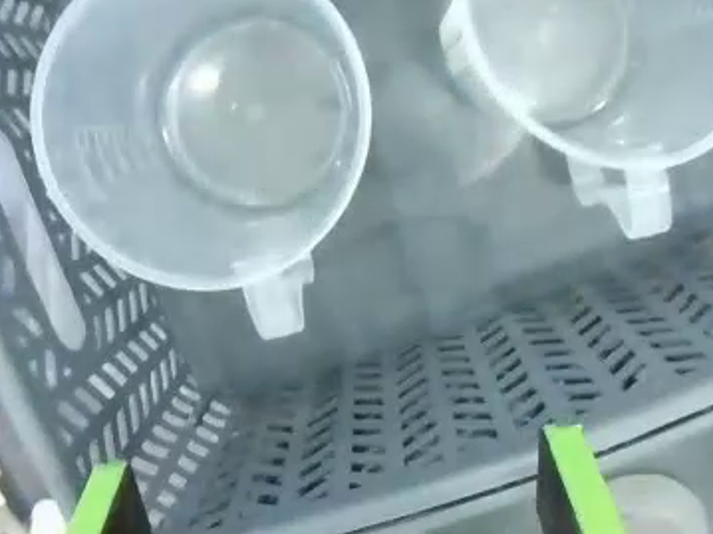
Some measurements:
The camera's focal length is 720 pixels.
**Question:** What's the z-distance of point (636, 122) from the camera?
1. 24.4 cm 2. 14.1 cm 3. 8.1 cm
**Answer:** 1. 24.4 cm

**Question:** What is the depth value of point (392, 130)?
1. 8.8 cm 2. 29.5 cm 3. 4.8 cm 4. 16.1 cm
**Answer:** 2. 29.5 cm

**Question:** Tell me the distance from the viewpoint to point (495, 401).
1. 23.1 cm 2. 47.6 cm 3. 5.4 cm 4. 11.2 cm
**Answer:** 1. 23.1 cm

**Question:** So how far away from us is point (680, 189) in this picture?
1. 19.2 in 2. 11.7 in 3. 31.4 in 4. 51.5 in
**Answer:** 2. 11.7 in

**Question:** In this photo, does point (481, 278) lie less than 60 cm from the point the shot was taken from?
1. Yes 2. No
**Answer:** 1. Yes

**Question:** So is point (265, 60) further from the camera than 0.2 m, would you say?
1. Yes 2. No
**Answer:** 1. Yes

